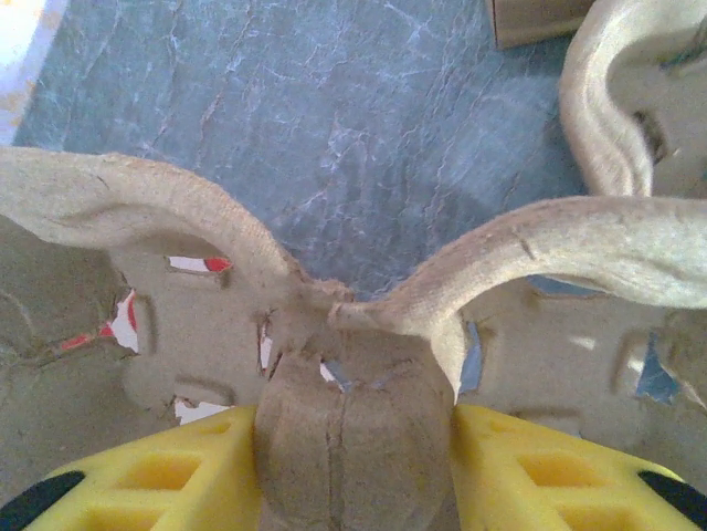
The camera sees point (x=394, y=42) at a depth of 216 millimeters.
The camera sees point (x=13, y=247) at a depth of 102 millimeters.
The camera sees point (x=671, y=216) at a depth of 67 millimeters.
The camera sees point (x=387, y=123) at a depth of 224 millimeters.
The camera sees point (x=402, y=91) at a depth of 219 millimeters.
